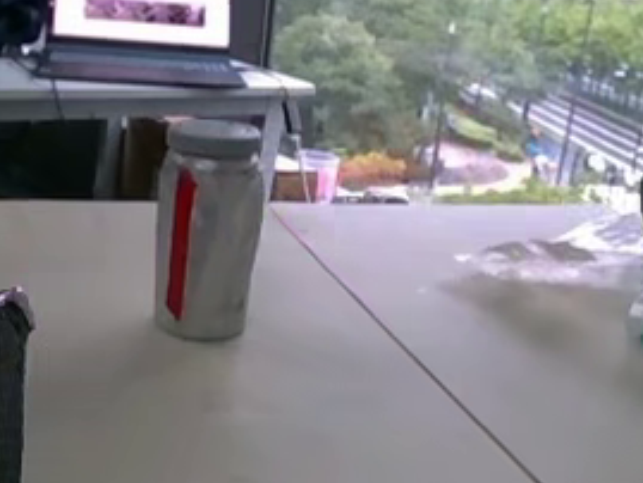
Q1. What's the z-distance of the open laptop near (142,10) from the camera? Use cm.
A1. Approx. 160.4 centimeters.

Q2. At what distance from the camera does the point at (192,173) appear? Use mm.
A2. Approx. 499 millimeters.

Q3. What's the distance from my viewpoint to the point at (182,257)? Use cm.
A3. Approx. 51.0 centimeters.

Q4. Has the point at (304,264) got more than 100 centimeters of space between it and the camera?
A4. Nope.

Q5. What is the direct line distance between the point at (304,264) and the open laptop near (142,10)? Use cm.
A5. Approx. 106.3 centimeters.

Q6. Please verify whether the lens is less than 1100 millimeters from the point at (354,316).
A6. Yep.

